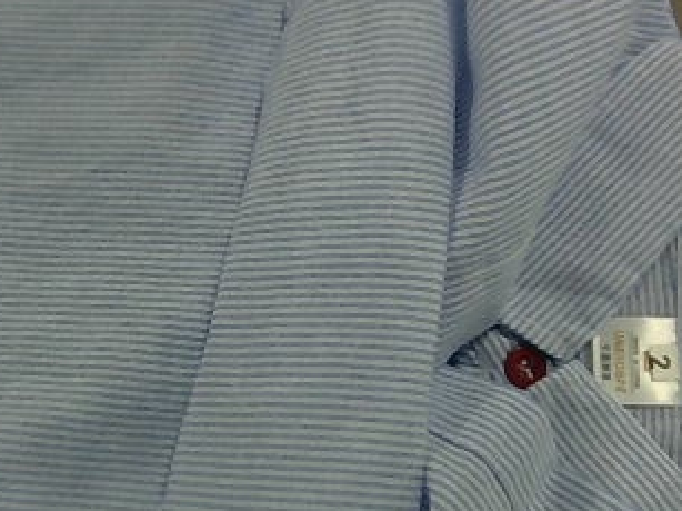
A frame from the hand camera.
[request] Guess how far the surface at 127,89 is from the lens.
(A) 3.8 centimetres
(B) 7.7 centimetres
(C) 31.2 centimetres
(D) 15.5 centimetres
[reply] C
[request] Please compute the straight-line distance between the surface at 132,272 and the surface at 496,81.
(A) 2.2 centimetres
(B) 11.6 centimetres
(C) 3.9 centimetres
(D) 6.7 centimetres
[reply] B
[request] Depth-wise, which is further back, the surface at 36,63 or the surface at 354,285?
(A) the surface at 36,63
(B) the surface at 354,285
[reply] A
